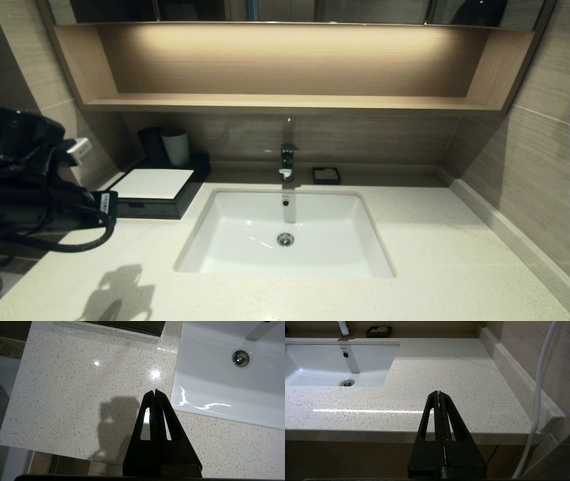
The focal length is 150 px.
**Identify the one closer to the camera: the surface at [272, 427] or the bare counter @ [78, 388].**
I'd say the bare counter @ [78, 388].

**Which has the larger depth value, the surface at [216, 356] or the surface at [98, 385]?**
The surface at [216, 356] sits farther back.

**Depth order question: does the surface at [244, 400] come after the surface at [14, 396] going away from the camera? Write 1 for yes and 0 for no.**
1

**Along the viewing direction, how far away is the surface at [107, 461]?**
About 11.3in from the camera.

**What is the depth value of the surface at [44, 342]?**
11.9in.

